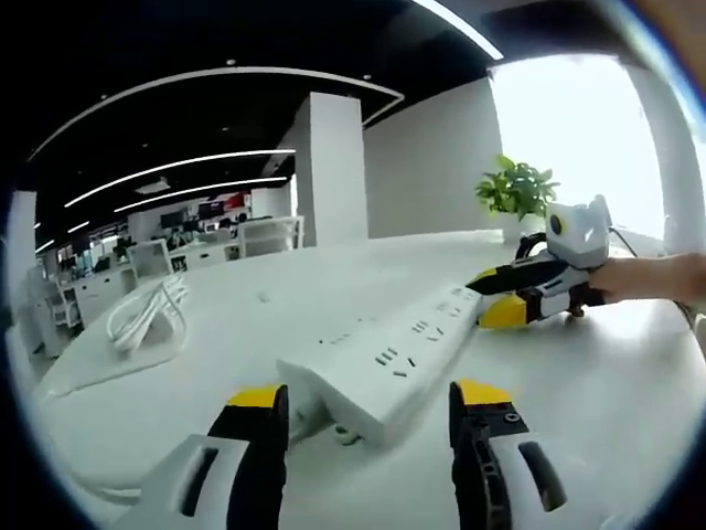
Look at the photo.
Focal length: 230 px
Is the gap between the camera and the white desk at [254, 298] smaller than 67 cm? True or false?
True
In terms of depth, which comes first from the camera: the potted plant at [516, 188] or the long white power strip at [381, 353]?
The long white power strip
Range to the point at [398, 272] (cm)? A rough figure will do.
45 cm
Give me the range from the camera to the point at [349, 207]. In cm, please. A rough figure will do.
276 cm
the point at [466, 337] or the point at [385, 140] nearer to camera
The point at [466, 337]
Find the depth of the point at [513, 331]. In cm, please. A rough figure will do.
20 cm
